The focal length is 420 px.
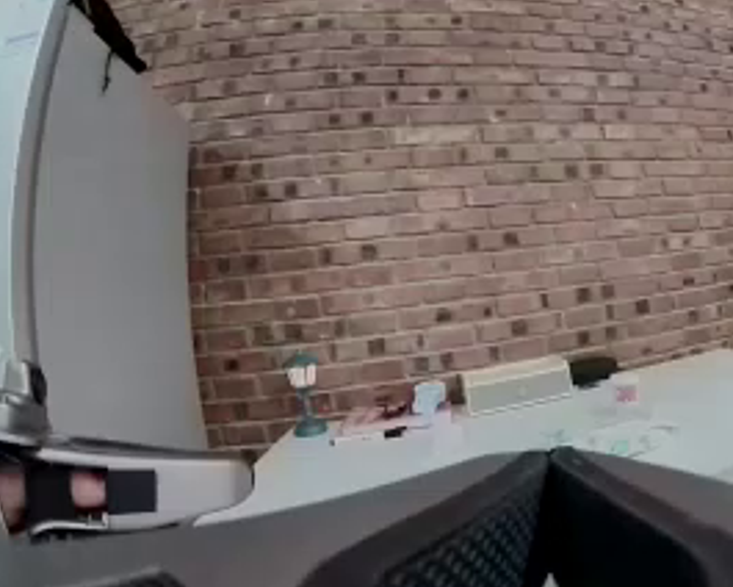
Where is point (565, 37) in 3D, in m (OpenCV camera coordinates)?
(0.533, -0.773, 1.006)

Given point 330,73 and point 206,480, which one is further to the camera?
point 330,73

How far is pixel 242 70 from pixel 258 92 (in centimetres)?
9.0

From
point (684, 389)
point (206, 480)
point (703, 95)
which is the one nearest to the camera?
point (206, 480)

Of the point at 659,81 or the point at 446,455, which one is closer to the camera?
the point at 446,455

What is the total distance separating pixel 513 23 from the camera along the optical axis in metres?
1.027

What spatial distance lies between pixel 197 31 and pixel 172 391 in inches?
37.45

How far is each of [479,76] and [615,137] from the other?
0.433 metres

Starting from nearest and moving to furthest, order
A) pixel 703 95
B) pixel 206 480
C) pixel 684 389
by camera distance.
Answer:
pixel 206 480 < pixel 684 389 < pixel 703 95

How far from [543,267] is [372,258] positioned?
1.442ft

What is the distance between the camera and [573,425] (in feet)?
2.276

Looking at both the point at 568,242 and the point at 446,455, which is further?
the point at 568,242

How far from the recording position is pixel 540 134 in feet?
3.326

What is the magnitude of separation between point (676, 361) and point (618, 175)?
22.31 inches

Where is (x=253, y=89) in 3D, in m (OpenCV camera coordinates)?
(-0.333, -0.527, 1.119)

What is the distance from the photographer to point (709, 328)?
37.01 inches

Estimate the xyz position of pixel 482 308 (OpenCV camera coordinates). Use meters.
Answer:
(0.284, 0.042, 1.031)

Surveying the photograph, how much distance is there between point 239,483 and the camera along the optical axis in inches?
8.15

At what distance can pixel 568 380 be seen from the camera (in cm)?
86.5

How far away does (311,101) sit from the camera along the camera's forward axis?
3.599 ft

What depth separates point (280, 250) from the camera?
1.099 metres

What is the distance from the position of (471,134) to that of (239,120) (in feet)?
2.029

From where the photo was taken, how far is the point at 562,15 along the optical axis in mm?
1008
